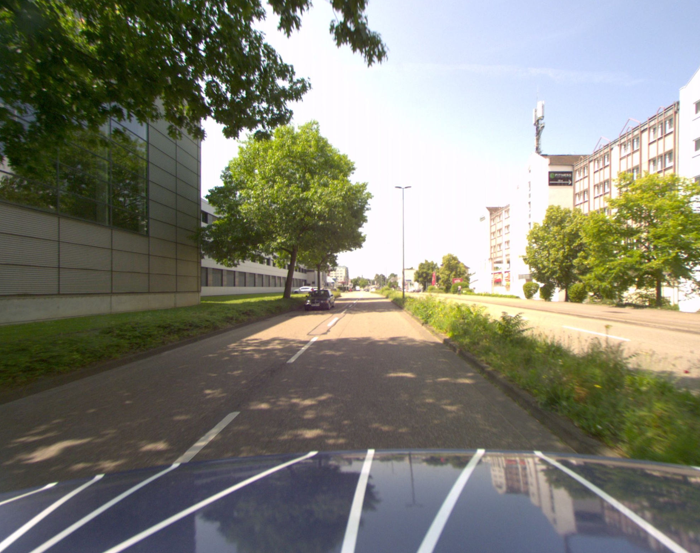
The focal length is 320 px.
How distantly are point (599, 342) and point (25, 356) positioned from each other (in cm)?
1311

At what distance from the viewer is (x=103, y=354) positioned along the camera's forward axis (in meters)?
6.95

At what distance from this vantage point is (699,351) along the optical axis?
304 inches

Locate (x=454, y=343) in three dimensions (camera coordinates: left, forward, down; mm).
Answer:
(-2568, 7683, 1644)

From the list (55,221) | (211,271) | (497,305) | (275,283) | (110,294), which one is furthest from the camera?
(275,283)

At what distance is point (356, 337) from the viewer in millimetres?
10385

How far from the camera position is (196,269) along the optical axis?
25.2 meters

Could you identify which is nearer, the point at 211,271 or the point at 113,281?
the point at 113,281

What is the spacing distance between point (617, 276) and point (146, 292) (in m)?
30.0

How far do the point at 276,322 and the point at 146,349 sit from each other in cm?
757

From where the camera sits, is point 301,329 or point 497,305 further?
point 497,305

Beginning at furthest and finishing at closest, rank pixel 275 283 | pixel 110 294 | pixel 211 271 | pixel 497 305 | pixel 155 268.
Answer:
pixel 275 283 > pixel 211 271 > pixel 497 305 > pixel 155 268 > pixel 110 294

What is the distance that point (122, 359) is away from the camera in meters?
7.41

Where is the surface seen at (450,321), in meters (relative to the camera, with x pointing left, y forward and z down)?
(-3.02, 9.38, 1.33)

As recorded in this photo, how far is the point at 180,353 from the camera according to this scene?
8875 millimetres

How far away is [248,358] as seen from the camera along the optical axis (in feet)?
25.7

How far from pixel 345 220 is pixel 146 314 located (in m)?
11.9

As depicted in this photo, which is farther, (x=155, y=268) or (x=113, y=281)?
(x=155, y=268)

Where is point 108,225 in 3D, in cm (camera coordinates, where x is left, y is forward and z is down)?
(1195, 1720, -248)

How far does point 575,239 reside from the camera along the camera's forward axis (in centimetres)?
2547

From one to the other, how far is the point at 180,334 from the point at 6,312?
7665 millimetres

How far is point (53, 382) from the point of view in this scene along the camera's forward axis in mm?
5853

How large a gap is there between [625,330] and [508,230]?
2076 inches
